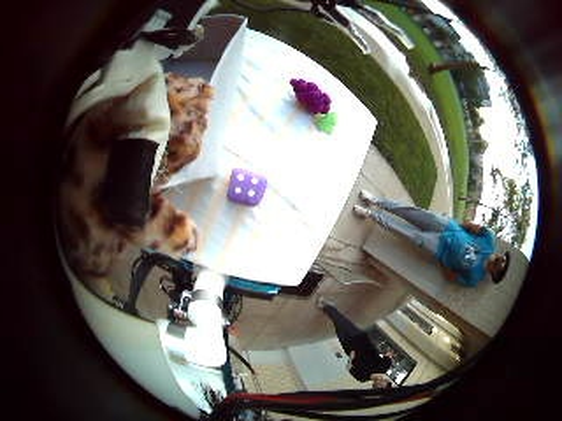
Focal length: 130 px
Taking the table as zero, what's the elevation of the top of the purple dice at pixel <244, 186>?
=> 7.3 centimetres
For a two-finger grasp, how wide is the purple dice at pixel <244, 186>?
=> 7.3 centimetres
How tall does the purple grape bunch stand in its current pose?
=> 5.9 centimetres
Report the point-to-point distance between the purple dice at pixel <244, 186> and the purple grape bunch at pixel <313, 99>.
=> 27.0 centimetres
